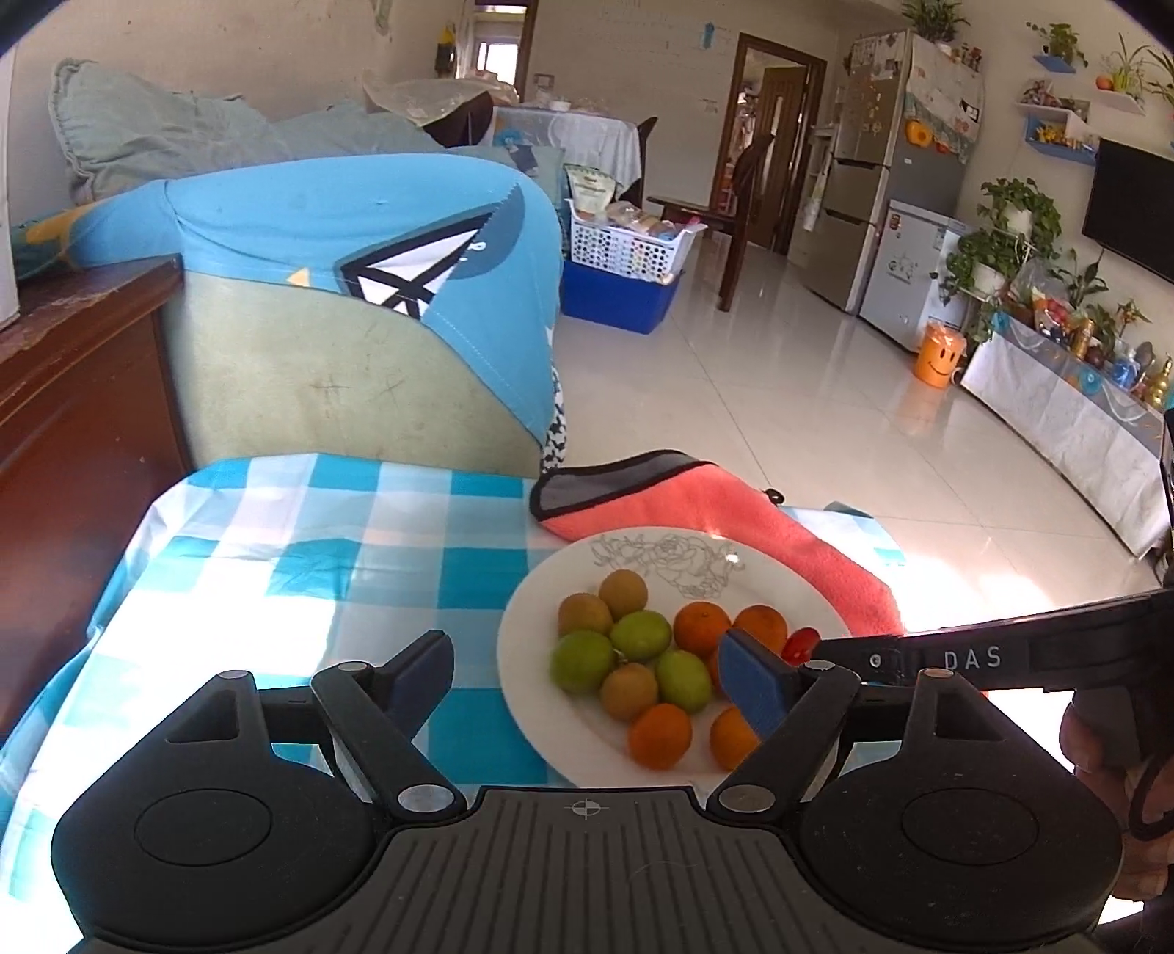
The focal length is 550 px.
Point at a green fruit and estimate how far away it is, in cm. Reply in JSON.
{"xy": [642, 634], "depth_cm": 27.5}
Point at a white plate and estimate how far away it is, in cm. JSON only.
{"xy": [577, 737], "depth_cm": 23.9}
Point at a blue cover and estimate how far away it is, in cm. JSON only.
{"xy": [454, 243], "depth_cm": 32.8}
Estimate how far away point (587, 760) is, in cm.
22.8
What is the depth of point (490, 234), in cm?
32.8
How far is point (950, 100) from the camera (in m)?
1.857
